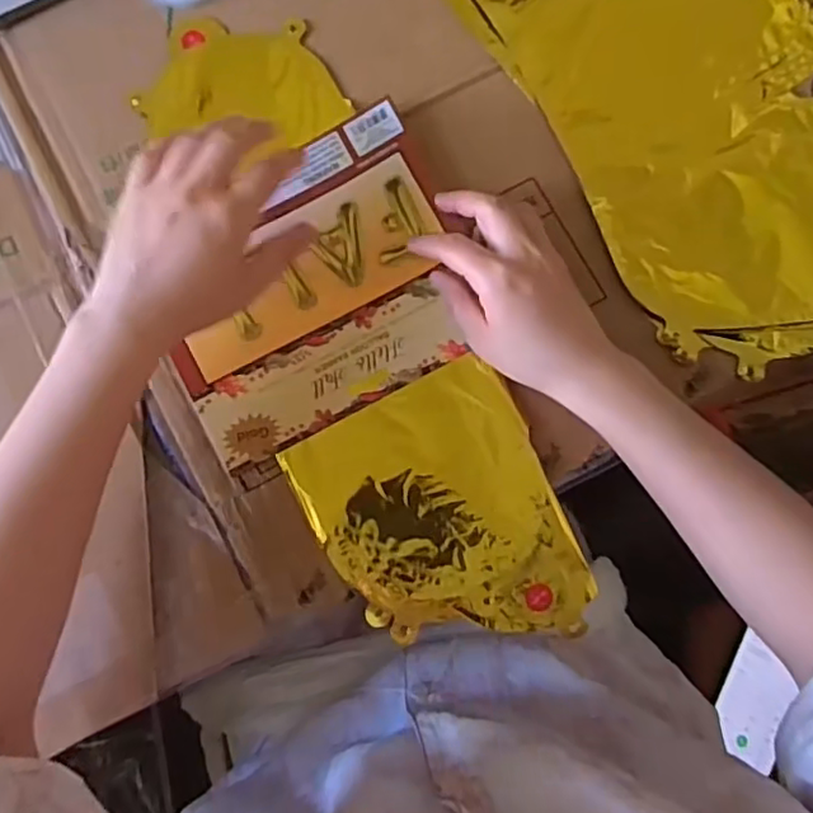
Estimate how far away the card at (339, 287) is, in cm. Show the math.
Endpoints: (176, 365), (440, 216)
Physical size ≈ 18.3 cm
Apparent size = sqrt((440 - 176)^2 + (365 - 216)^2) = 303 px
Focal length ≈ 720 px
Depth = focal length * physical size / apparent size = 720 * 18.3 / 303 = 43.5 cm
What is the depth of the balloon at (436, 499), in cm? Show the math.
Endpoints: (436, 368), (570, 633)
Physical size ≈ 17.1 cm
Apparent size = sqrt((570 - 436)^2 + (633 - 368)^2) = 297 px
Depth = focal length * physical size / apparent size = 720 * 17.1 / 297 = 41.5 cm
